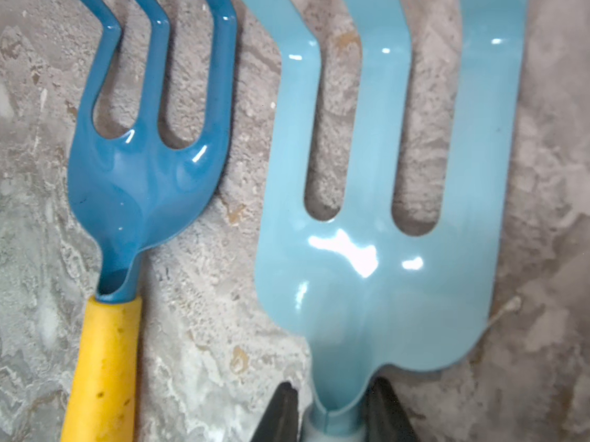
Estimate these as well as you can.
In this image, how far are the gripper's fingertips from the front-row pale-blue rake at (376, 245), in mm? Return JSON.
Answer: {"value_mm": 41}
